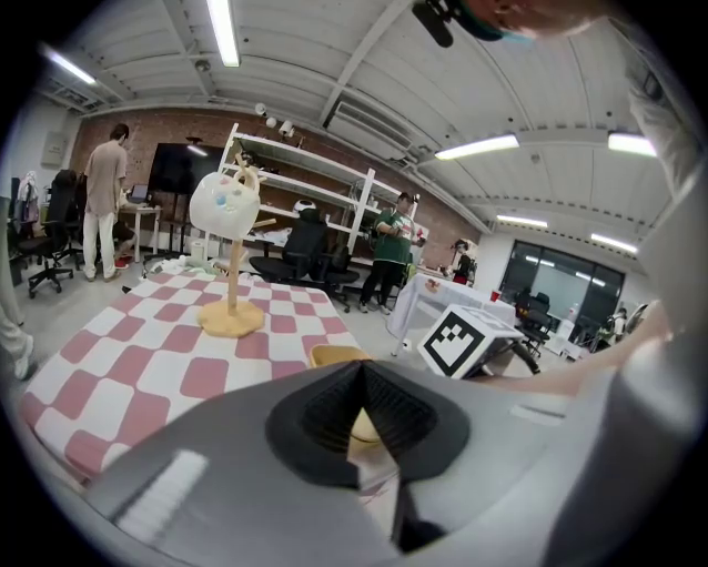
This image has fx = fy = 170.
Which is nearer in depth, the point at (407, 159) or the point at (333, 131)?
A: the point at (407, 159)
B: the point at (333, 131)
B
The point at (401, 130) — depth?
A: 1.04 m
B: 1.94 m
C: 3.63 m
B
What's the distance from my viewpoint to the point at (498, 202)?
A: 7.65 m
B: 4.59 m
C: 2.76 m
C
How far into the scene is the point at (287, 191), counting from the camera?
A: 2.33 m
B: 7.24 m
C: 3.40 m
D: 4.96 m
A
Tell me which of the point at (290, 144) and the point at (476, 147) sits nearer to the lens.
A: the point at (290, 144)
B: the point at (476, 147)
B
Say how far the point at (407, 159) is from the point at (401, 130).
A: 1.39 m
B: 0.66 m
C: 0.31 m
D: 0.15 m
B
